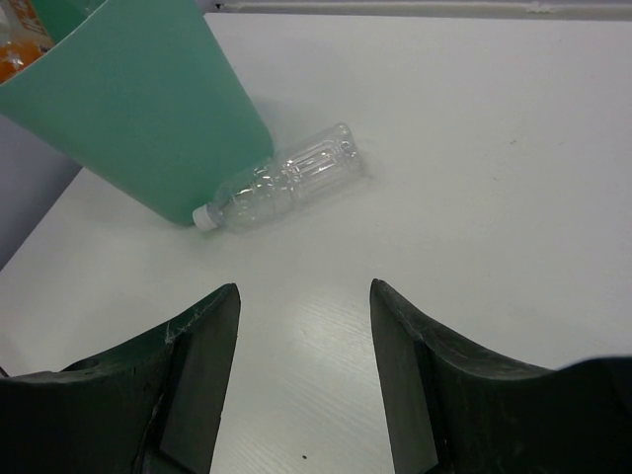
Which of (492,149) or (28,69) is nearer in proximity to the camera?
(28,69)

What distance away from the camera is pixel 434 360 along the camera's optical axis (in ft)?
0.248

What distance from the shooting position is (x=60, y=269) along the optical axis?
571 mm

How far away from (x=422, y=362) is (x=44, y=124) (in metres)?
0.386

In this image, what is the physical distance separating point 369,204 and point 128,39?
0.276m

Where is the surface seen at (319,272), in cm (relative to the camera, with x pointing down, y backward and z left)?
(3.5, -42.2, -0.2)

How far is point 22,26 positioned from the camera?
389 millimetres

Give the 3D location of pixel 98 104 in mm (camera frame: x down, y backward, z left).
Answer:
(-119, -337, 192)

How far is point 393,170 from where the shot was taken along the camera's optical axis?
1.484 ft

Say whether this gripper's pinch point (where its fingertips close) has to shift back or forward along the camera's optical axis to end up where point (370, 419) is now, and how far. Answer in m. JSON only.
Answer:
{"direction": "forward", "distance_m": 0.188}

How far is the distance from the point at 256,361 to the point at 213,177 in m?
0.217

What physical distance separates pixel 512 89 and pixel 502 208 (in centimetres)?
16.5

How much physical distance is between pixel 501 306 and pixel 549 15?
0.401 metres

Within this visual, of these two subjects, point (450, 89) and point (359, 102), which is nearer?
point (450, 89)

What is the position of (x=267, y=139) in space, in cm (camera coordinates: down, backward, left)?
(-13.0, -50.5, 6.6)

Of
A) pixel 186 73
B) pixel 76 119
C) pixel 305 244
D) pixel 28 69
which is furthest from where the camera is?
pixel 305 244

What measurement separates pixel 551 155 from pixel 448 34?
245 millimetres

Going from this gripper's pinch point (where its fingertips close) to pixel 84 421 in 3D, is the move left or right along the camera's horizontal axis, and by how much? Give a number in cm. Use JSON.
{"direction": "left", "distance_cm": 2.6}

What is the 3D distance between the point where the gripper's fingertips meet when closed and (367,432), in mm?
239

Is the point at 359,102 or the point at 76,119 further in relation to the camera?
the point at 359,102

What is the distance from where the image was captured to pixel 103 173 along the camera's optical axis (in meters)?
0.399

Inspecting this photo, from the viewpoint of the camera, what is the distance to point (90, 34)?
29.9 centimetres

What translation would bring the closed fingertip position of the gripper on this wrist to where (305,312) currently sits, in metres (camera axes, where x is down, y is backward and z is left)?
(0.056, -0.255, 0.008)

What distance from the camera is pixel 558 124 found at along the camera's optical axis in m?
0.410

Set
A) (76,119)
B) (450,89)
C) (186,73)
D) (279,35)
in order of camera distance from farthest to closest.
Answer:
(279,35) → (450,89) → (186,73) → (76,119)

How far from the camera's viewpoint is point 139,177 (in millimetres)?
416

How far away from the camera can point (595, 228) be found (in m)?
0.348
